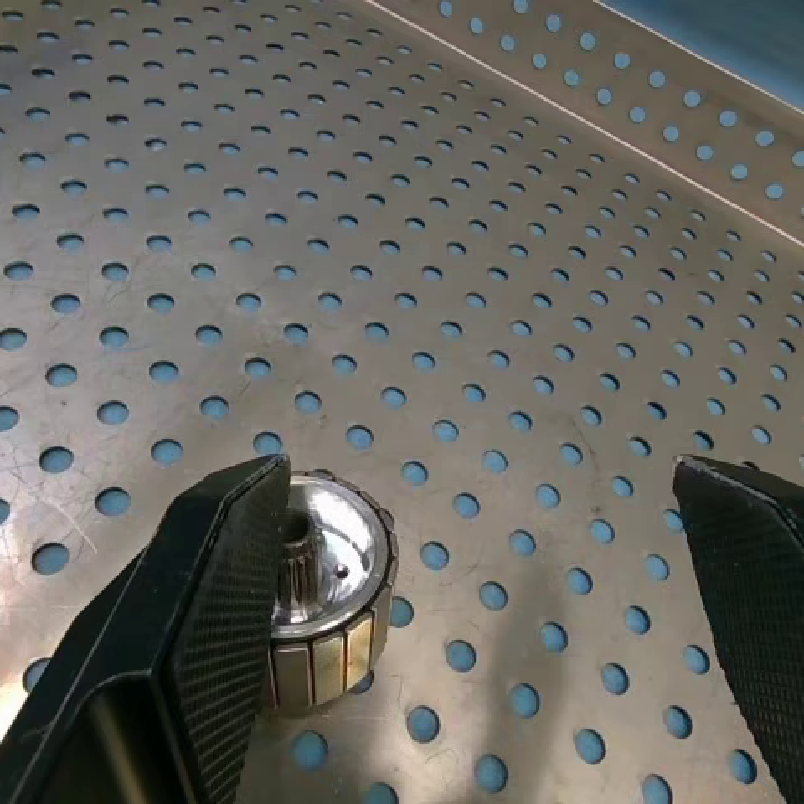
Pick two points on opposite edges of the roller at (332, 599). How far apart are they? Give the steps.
True size ≈ 4.0 cm
Edge pixels: (318, 706), (348, 484)
Apparent size = √((348 − 318)² + (706 − 484)²) = 224 px
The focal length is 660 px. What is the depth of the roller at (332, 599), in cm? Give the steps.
Distance from the camera = focal length × true size ÷ apparent size = 660 × 4.0 ÷ 224 = 11.8 cm
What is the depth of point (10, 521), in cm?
12.8
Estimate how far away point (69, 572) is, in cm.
12.6
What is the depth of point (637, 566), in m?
0.16
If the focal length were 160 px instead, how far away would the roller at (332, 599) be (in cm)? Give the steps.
Distance from the camera = focal length × true size ÷ apparent size = 160 × 4.0 ÷ 224 = 2.9 cm
